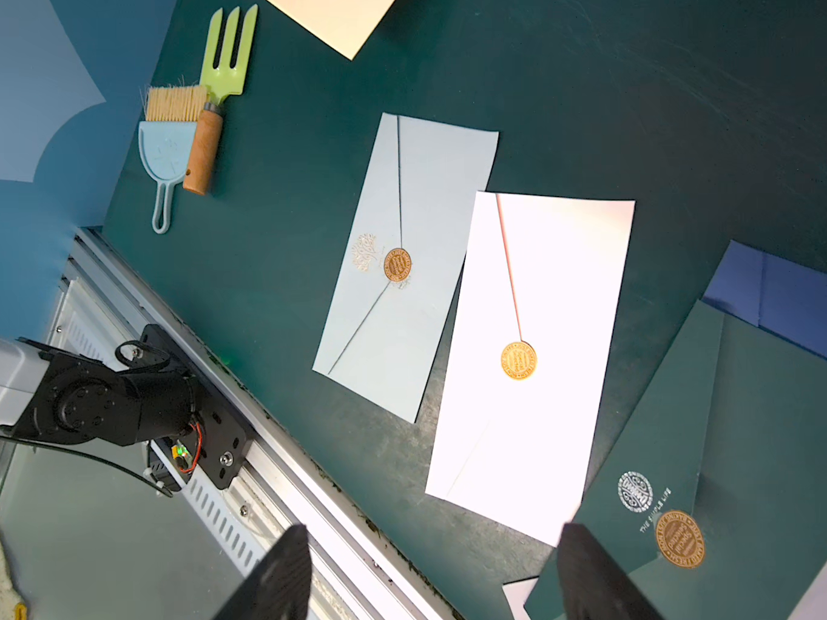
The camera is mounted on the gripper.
Operator: Is the cream envelope seen at (x=513, y=438) sitting left or right of the fingertips?
Robot: right
Operator: Is the dark green envelope seen at (x=792, y=432) sitting left or right of the fingertips?
Robot: right
Operator: What depth would a depth sensor at the camera report for the dark green envelope seen at (x=792, y=432)? [cm] Just the number.
Robot: 22.6
